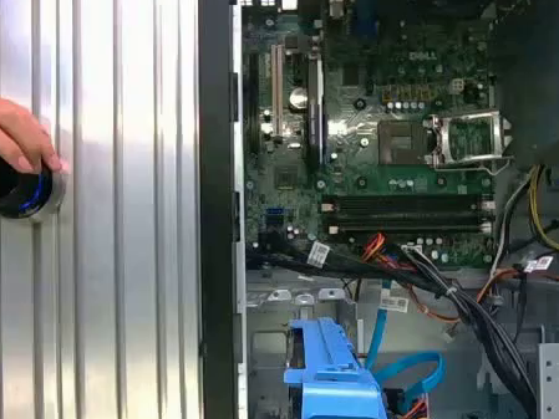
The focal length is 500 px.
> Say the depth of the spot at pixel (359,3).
0.46 m.
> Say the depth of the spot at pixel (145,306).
0.48 m.
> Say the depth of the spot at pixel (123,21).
0.51 m.
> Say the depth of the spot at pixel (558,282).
0.35 m.
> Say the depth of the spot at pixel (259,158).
0.47 m.
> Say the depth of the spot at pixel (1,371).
0.48 m.
